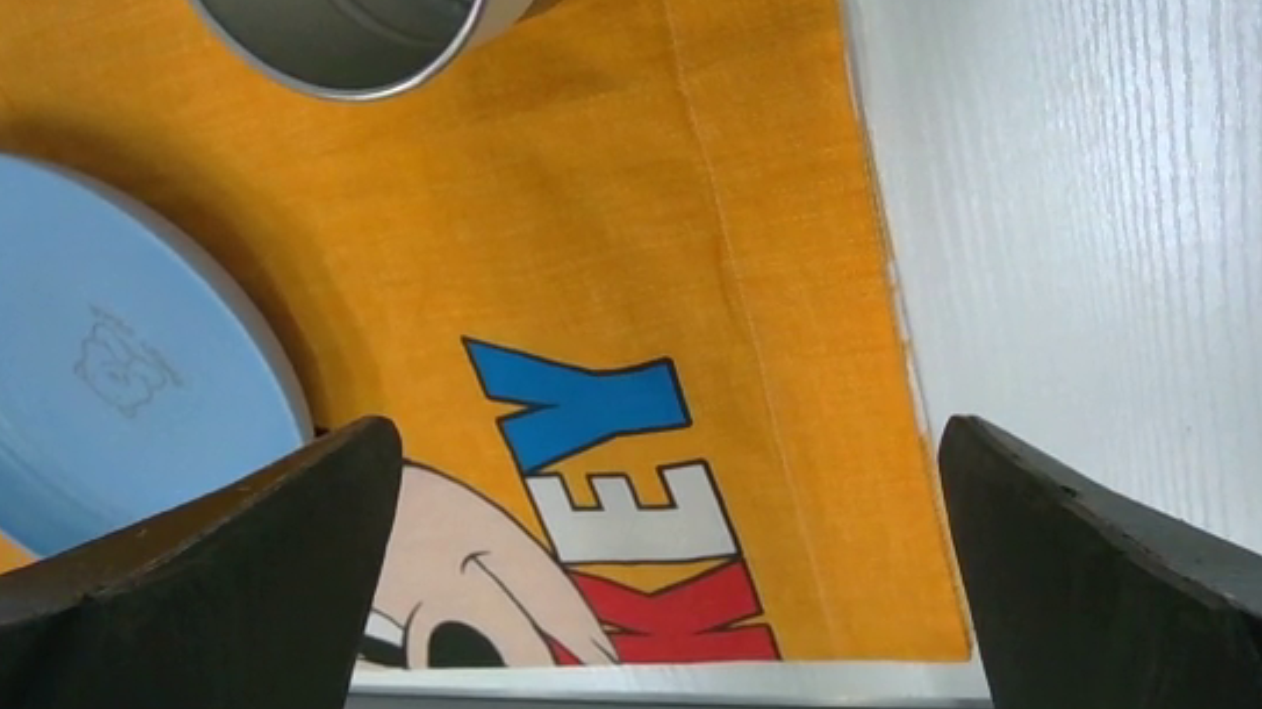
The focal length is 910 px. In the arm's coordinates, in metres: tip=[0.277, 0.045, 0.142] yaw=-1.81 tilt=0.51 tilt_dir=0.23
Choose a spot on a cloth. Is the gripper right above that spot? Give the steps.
Cloth: at (589, 256)
Spot straight below the gripper: (782, 201)
Error right in the image ≈ -0.060 m
Error up in the image ≈ -0.022 m
Image right, in the arm's axes = (cos(yaw), sin(yaw)) = (cos(-1.81), sin(-1.81)) = (-0.237, -0.972)
Image up, in the arm's axes = (-sin(yaw), cos(yaw)) = (0.972, -0.237)
Move = error right · image right + error up · image up = -0.060 · (-0.237, -0.972) + (-0.022) · (0.972, -0.237) = (-0.007, 0.064) m
Target = tip + move = (0.277, 0.045) + (-0.007, 0.064) = (0.270, 0.109) m
Distance to move = √((-0.007)² + 0.064²) = 0.064 m
Lined up (within 0.02 m)? 0.064 ≥ 0.02, so no
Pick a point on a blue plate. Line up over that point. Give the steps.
Blue plate: at (119, 384)
Spot straight below the gripper: (782, 201)
Error right in the image ≈ -0.260 m
Error up in the image ≈ -0.097 m
Image right, in the arm's axes = (cos(yaw), sin(yaw)) = (cos(-1.81), sin(-1.81)) = (-0.237, -0.972)
Image up, in the arm's axes = (-sin(yaw), cos(yaw)) = (0.972, -0.237)
Move = error right · image right + error up · image up = -0.260 · (-0.237, -0.972) + (-0.097) · (0.972, -0.237) = (-0.033, 0.276) m
Target = tip + move = (0.277, 0.045) + (-0.033, 0.276) = (0.244, 0.321) m
Distance to move = √((-0.033)² + 0.276²) = 0.278 m
Lined up to begin with (within 0.02 m)? 0.278 ≥ 0.02, so no
